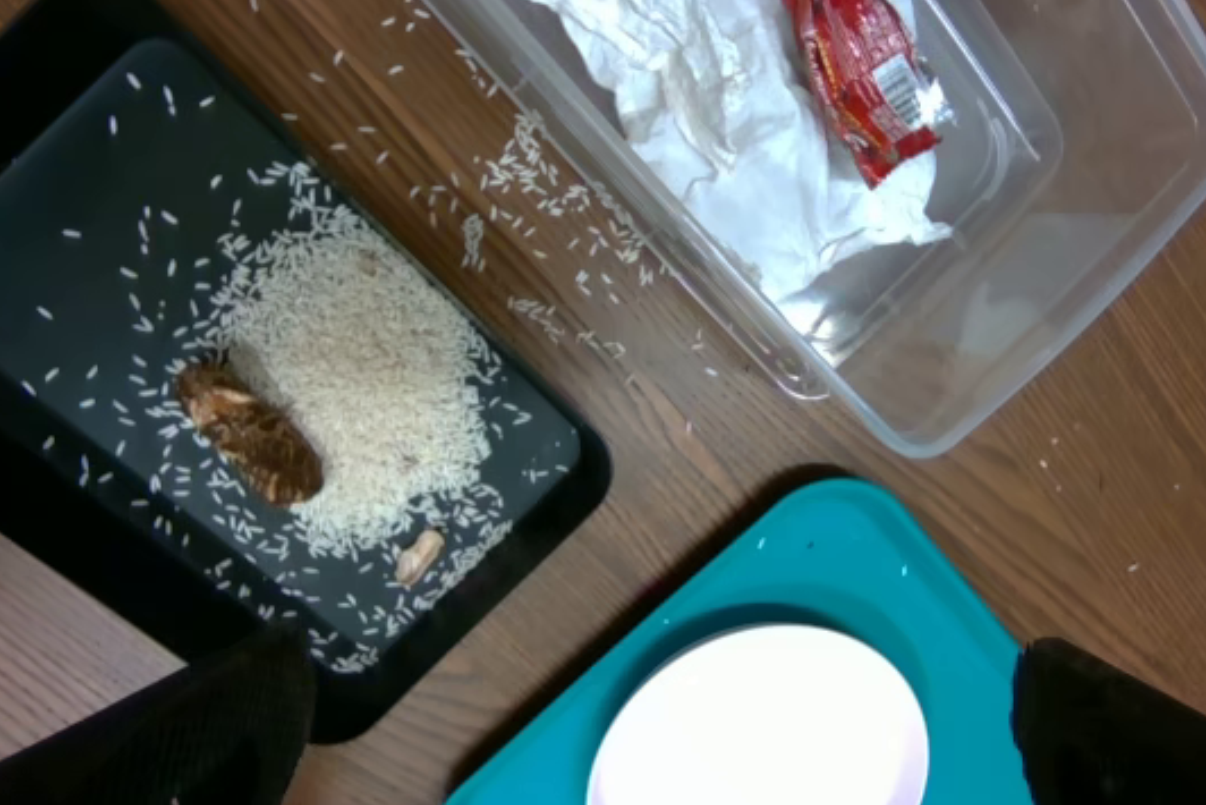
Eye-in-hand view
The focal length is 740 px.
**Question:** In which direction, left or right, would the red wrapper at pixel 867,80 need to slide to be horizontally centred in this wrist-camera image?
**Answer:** Left.

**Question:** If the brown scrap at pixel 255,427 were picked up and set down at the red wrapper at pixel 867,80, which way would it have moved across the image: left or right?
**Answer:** Right.

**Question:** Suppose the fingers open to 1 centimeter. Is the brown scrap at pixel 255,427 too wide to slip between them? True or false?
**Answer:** True.

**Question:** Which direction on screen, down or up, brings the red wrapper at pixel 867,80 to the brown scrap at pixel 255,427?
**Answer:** Down.

